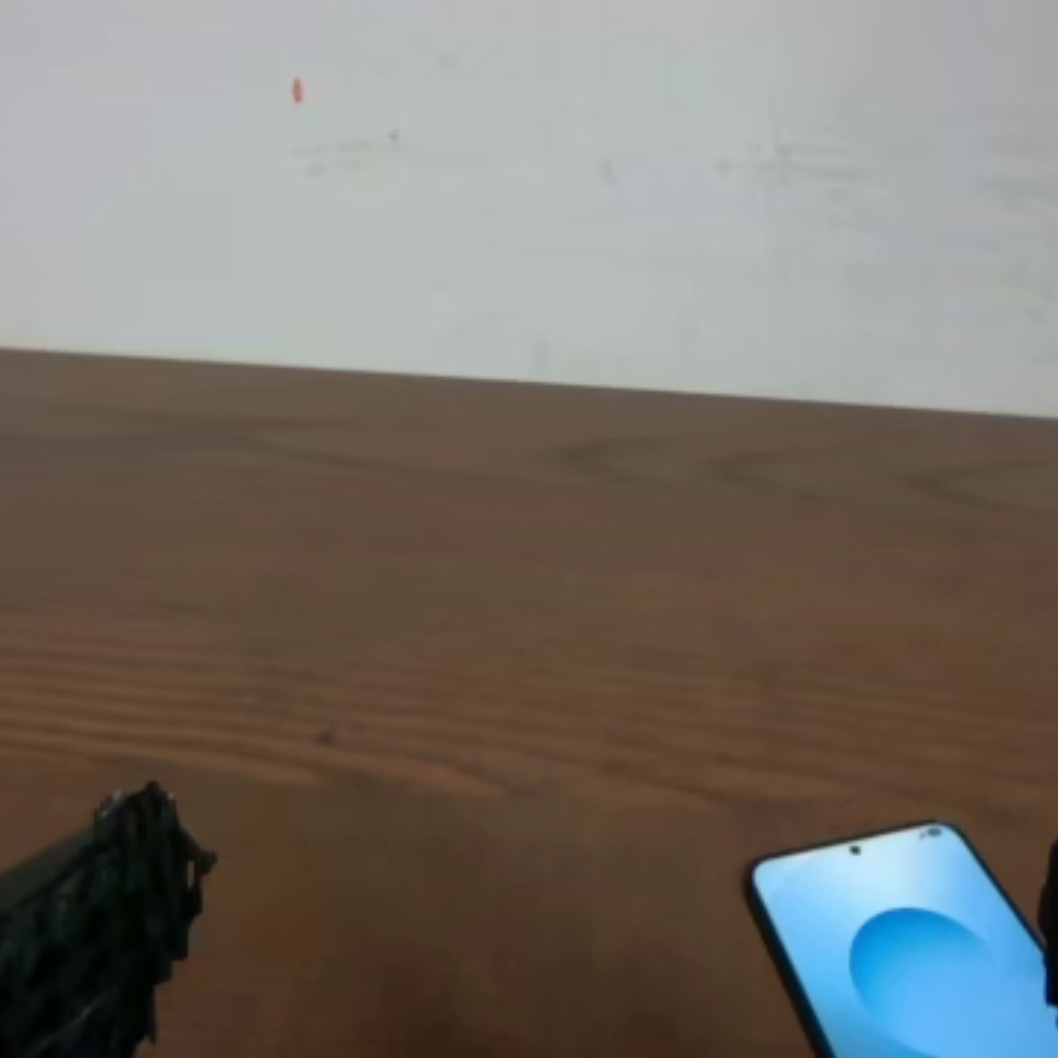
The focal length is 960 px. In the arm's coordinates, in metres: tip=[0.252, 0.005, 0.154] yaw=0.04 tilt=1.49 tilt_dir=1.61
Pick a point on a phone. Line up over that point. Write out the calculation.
Phone: pixel (906, 956)
Where the gripper would land: below the picture
Error right in the picture ≈ 0.092 m
Error up in the picture ≈ 0.104 m
Picture right, in the arm's axes = (cos(yaw), sin(yaw)) = (cos(0.04), sin(0.04)) = (0.999, 0.040)
Picture up, in the arm's axes = (-sin(yaw), cos(yaw)) = (-0.040, 0.999)
Move = error right · picture right + error up · picture up = 0.092 · (0.999, 0.040) + 0.104 · (-0.040, 0.999) = (0.088, 0.108) m
New position = tip + move = (0.252, 0.005) + (0.088, 0.108) = (0.340, 0.113) m
Length of the move = √(0.088² + 0.108²) = 0.139 m
Lined up before moving (within 0.02 m)? 0.139 ≥ 0.02, so no
